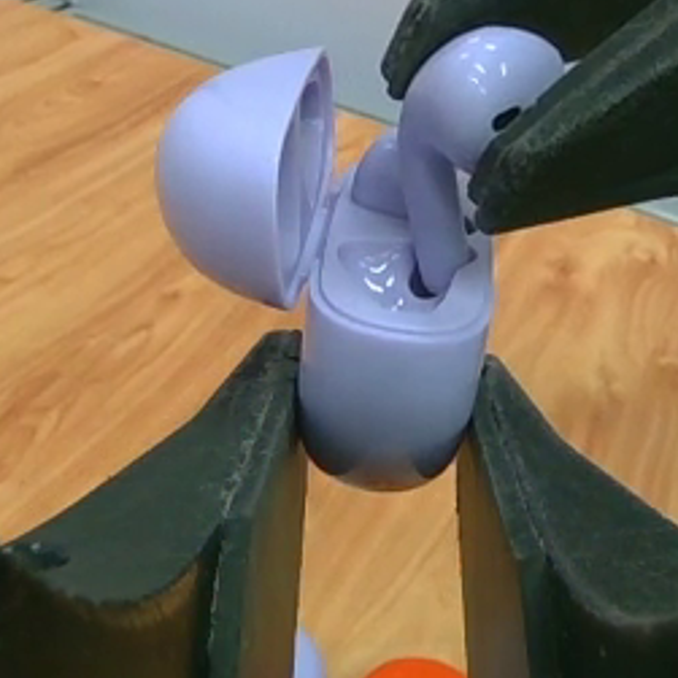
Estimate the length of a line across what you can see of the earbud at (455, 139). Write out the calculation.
Physical span ≈ 2.5 cm
Edge pixels: (411, 229), (511, 28)
Apparent span = √((511 - 411)² + (229 - 28)²) = 225 px
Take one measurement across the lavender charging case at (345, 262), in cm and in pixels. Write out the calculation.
Physical span ≈ 4.7 cm
Edge pixels: (226, 73), (458, 441)
Apparent span = √((458 - 226)² + (441 - 73)²) = 435 px
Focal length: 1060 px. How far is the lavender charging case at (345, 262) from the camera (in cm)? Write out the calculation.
Depth = focal length × physical span / apparent span = 1060 × 4.7 / 435 = 11.5 cm
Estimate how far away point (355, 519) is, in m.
0.430
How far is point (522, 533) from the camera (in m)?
0.082
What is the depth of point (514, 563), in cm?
7.6
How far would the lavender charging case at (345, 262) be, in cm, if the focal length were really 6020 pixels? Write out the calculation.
Depth = focal length × physical span / apparent span = 6020 × 4.7 / 435 = 65.0 cm
